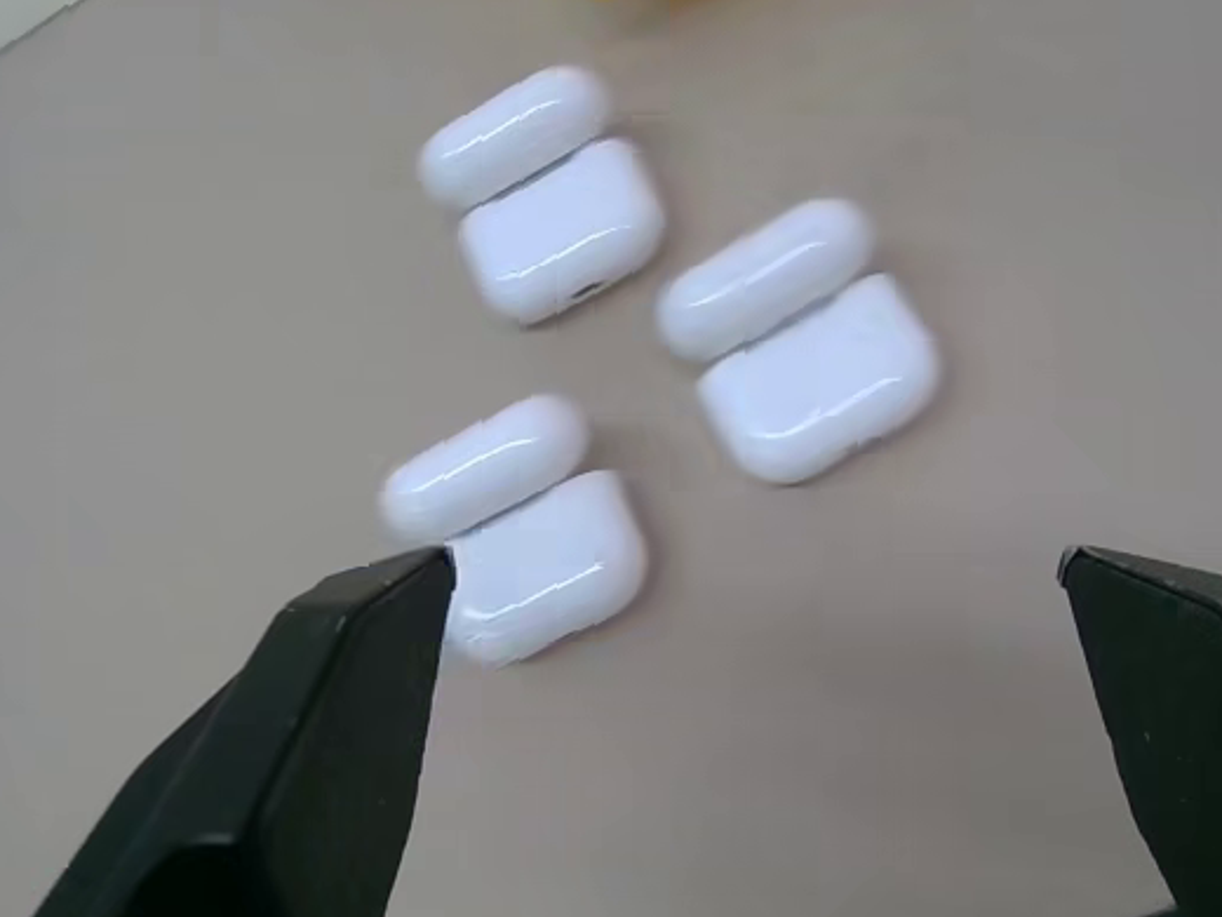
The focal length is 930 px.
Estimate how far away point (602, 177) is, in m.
0.209
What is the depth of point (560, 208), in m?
0.213
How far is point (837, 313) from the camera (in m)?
0.195
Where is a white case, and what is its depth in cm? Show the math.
Location: (797, 400)
Edges: (724, 443), (924, 328)
Span in pixels = sqrt((924 - 724)^2 + (443 - 328)^2) = 231 px
True span: about 4.8 cm
Depth = focal length * true span / span in pixels = 930 * 4.8 / 231 = 19.3 cm
